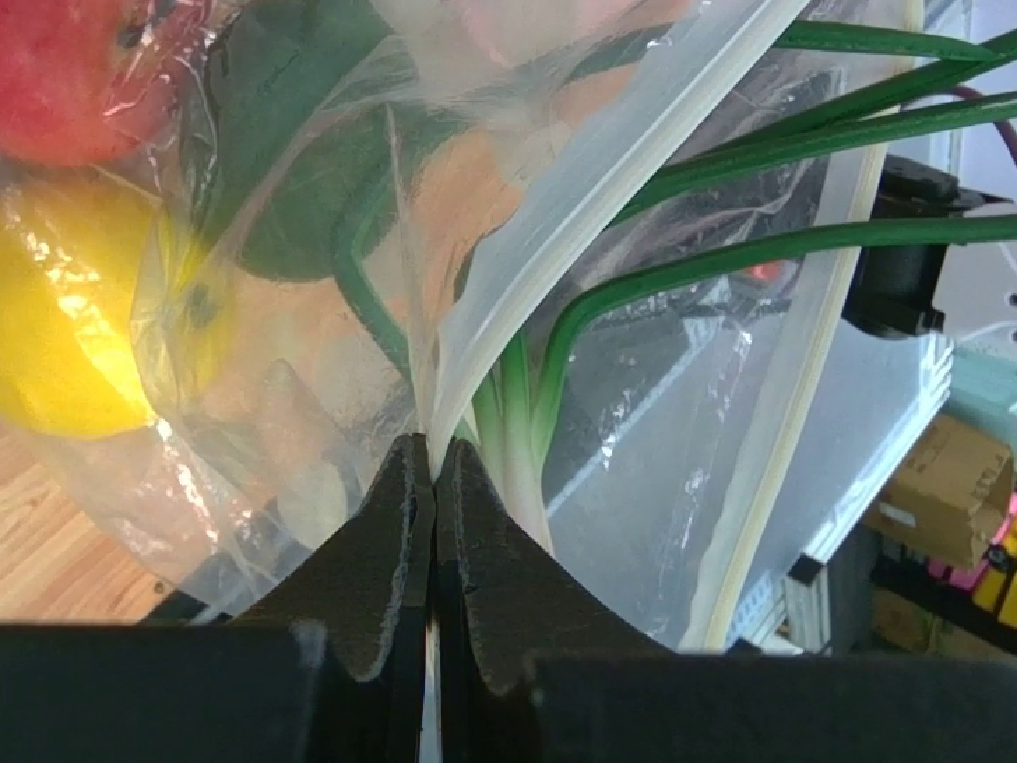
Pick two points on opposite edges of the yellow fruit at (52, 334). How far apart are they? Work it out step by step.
Physical span ≈ 7.3 cm
Opposite edges: (28, 428), (92, 180)
Span in the image = √((92 - 28)² + (428 - 180)²) = 256 px
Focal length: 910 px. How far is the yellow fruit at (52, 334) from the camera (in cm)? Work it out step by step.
Depth = focal length × physical span / span in the image = 910 × 7.3 / 256 = 25.9 cm
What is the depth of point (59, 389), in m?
0.252
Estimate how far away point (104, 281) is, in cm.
24.8
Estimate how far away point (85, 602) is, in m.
0.356
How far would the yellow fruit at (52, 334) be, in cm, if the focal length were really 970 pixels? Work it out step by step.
Depth = focal length × physical span / span in the image = 970 × 7.3 / 256 = 27.7 cm
